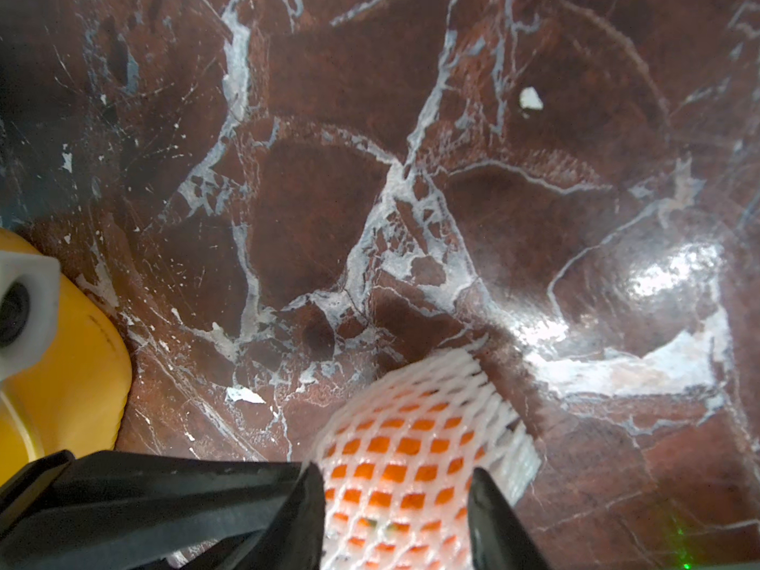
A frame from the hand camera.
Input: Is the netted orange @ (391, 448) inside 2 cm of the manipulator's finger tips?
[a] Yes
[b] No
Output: [b] No
